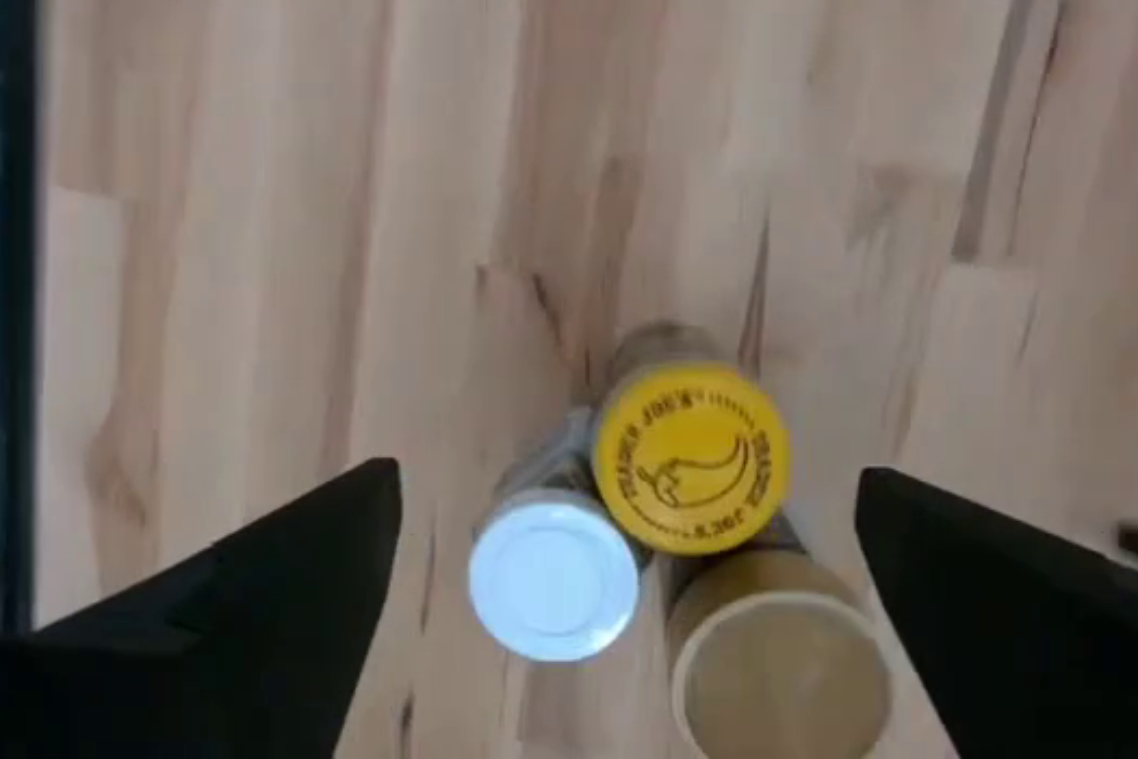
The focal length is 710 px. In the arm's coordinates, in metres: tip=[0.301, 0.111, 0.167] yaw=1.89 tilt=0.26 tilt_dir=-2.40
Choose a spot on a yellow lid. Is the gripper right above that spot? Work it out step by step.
Yellow lid: pixel (690, 447)
Where the gripper would land: (639, 417)
Offset right in the picture ≈ 0.013 m
Offset up in the picture ≈ -0.008 m
Picture right, in the arm's axes = (cos(yaw), sin(yaw)) = (cos(1.89), sin(1.89)) = (-0.314, 0.949)
Picture up, in the arm's axes = (-sin(yaw), cos(yaw)) = (-0.949, -0.314)
Move = offset right × picture right + offset up × picture up = 0.013 × (-0.314, 0.949) + (-0.008) × (-0.949, -0.314) = (0.004, 0.015) m
New position = tip + move = (0.301, 0.111) + (0.004, 0.015) = (0.305, 0.126) m
Distance to move = √(0.004² + 0.015²) = 0.016 m
Lined up (within 0.02 m)? 0.016 < 0.02, so yes
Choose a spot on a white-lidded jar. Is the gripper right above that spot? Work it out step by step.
White-lidded jar: pixel (555, 560)
Where the gripper would land: (639, 417)
Offset right in the picture ≈ -0.020 m
Offset up in the picture ≈ -0.039 m
Picture right, in the arm's axes = (cos(yaw), sin(yaw)) = (cos(1.89), sin(1.89)) = (-0.314, 0.949)
Picture up, in the arm's axes = (-sin(yaw), cos(yaw)) = (-0.949, -0.314)
Move = offset right × picture right + offset up × picture up = -0.020 × (-0.314, 0.949) + (-0.039) × (-0.949, -0.314) = (0.043, -0.007) m
New position = tip + move = (0.301, 0.111) + (0.043, -0.007) = (0.344, 0.104) m
Distance to move = √(0.043² + (-0.007)²) = 0.044 m
Lined up (within 0.02 m)? 0.044 ≥ 0.02, so no
